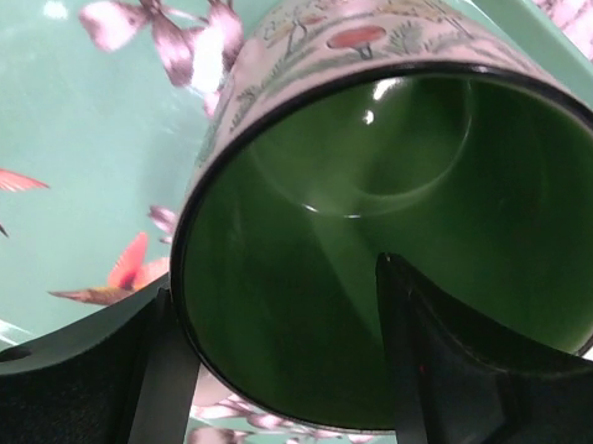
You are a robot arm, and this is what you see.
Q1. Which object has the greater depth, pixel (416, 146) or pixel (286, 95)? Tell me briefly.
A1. I'd go with pixel (416, 146).

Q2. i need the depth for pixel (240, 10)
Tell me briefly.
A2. About 17.4 centimetres from the camera.

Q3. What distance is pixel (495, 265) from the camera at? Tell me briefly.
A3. 15.1 centimetres, roughly.

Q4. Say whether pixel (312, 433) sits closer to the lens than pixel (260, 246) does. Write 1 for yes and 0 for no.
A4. 0

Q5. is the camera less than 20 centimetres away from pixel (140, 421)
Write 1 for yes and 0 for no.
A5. 1

